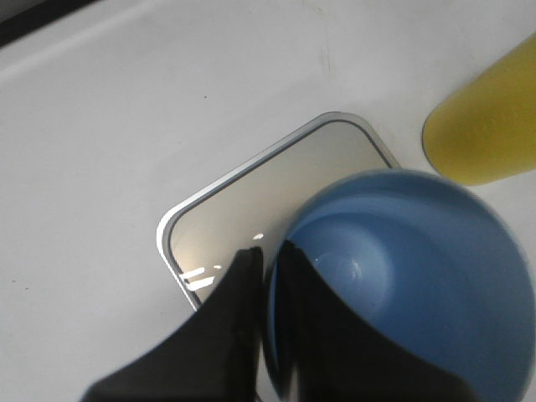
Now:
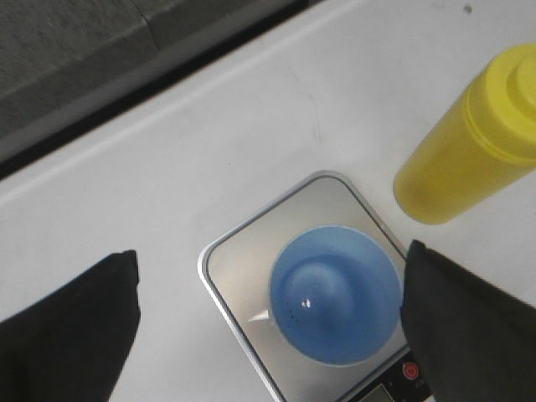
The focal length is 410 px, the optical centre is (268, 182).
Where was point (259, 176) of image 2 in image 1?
[245, 116]
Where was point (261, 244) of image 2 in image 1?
[248, 211]
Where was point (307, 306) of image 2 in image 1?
hidden
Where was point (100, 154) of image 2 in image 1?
[24, 76]
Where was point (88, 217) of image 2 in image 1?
[7, 163]
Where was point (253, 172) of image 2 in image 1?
[237, 110]
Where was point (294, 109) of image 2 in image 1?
[295, 26]
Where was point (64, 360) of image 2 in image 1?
on the gripper
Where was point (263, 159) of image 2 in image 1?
[251, 93]
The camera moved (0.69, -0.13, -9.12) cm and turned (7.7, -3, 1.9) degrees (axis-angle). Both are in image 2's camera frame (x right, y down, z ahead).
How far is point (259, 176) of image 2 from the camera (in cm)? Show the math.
In image 1: (245, 116)
Lens distortion: small
With the camera's turn undone = (245, 116) rotated by (-7.7, 3, -1.9) degrees = (265, 172)
Parallax in x = 265 − 259 = 6 px, too small to triangulate
Estimated depth ≈ 37.2 cm
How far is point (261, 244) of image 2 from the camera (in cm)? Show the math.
In image 1: (248, 211)
Lens distortion: small
With the camera's turn undone = (248, 211) rotated by (-7.7, 3, -1.9) degrees = (271, 267)
Parallax in y = 267 − 244 = 23 px
Pixels from centre = 267 − 182 = 85 px
Depth = (focal length × move down − pixels from centre × move ahead) ÷ parallax = (410 × (-0.13) − 85 × (-9.12)) ÷ 23 = (-53.3 − (-775.2)) ÷ 23 = 721.9 ÷ 23 = 31.4 cm
